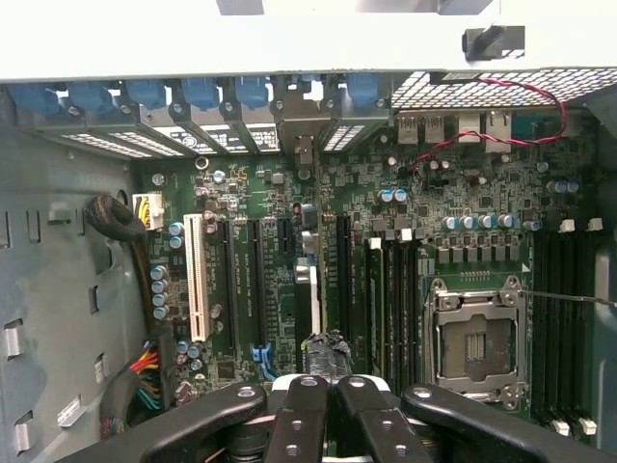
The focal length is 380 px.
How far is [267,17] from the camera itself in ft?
0.360

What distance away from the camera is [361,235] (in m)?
0.268

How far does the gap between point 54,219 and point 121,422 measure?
112 mm

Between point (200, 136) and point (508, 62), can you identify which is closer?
point (508, 62)

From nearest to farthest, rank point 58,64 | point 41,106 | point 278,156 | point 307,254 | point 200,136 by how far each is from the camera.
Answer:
point 58,64 → point 41,106 → point 200,136 → point 307,254 → point 278,156

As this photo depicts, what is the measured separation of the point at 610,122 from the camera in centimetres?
21.6

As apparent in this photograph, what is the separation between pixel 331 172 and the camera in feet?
0.865

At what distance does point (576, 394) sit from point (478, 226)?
149 mm

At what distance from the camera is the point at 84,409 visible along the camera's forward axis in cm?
18.9

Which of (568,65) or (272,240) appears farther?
(272,240)

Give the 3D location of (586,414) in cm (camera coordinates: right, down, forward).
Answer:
(20.7, 13.2, 27.9)

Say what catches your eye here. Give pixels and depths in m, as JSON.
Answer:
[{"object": "motherboard", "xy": [387, 222], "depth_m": 0.267}]

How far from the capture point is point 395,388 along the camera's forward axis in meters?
0.274

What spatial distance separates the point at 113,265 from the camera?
220 millimetres

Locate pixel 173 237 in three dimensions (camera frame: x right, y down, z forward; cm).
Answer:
(-9.1, 0.1, 25.6)

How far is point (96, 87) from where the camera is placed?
136mm

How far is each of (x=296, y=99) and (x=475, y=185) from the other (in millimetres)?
170

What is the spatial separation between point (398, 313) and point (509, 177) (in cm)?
12.5
